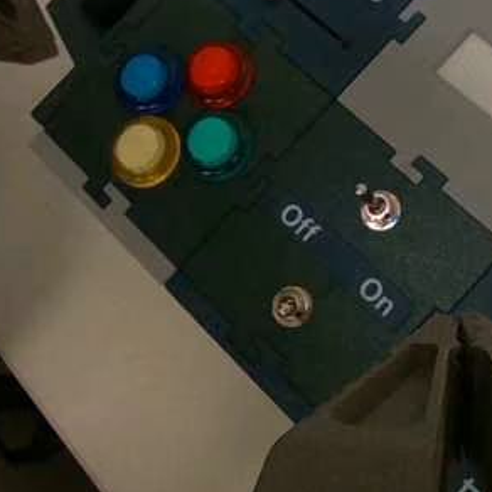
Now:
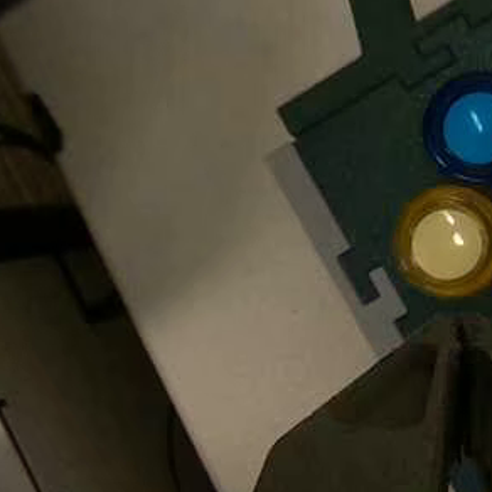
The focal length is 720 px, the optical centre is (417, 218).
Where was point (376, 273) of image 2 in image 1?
[107, 187]
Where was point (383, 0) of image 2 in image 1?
[81, 33]
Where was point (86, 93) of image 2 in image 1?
out of view
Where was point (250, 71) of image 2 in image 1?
hidden
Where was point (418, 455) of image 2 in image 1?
on the gripper
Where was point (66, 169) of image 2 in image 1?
out of view
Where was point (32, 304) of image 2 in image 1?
out of view
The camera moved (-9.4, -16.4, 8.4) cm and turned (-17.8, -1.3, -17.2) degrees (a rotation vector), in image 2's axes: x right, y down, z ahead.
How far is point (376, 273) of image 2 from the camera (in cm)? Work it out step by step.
Match in image 1: (107, 187)
Lens distortion: small
Corrected for the turn = (107, 187) rotated by (17.8, 1.3, 17.2) degrees = (160, -141)
Shift in y = -141 - 273 = -414 px
Pixels from centre = -141 - 218 = -359 px
Depth = (focal length * move down - pixels from centre * move ahead) / shift = (720 * (-16.4) - (-359) * 8.4) / (-414) = (-11808 - (-3015.6)) / (-414) = -8792.4 / (-414) = 21.2 cm
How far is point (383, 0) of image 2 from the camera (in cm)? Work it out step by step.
Match in image 1: (81, 33)
Lens distortion: small
Corrected for the turn = (81, 33) rotated by (17.8, 1.3, 17.2) degrees = (163, -340)
Shift in y = -340 - 0 = -340 px
Pixels from centre = -340 - 218 = -558 px
Depth = (focal length * move down - pixels from centre * move ahead) / shift = (720 * (-16.4) - (-558) * 8.4) / (-340) = (-11808 - (-4687.2)) / (-340) = -7120.8 / (-340) = 20.9 cm
